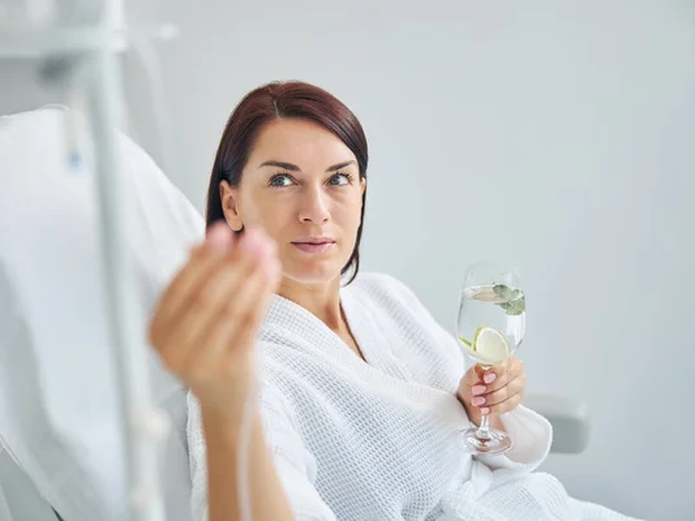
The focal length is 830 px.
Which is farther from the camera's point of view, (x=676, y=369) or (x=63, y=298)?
(x=676, y=369)

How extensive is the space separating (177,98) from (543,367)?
3.77ft

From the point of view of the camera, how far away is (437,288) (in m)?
2.13

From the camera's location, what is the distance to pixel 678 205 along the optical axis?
2046 mm

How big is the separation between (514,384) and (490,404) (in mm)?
60

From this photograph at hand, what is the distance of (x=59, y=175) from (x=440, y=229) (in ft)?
3.58

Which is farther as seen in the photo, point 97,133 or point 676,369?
point 676,369

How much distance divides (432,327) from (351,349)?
267mm

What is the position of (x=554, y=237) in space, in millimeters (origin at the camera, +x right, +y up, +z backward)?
(523, 58, -2089)

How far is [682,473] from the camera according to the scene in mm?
2200

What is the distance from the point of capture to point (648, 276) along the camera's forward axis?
210cm

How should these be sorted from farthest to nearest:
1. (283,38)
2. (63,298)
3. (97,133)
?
(283,38)
(63,298)
(97,133)

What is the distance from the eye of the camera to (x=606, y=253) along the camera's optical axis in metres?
2.09

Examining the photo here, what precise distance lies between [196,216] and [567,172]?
0.99m

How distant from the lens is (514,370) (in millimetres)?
1423

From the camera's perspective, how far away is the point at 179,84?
1877 mm

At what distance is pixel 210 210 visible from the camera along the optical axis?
4.72 ft

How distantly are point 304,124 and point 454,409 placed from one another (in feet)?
1.80

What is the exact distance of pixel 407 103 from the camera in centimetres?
201

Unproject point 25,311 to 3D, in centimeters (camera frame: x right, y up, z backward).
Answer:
(-43, -7, -110)

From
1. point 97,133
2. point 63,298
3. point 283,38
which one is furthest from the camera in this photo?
point 283,38

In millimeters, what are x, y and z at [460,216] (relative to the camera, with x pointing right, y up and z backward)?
(286, 110, -2086)
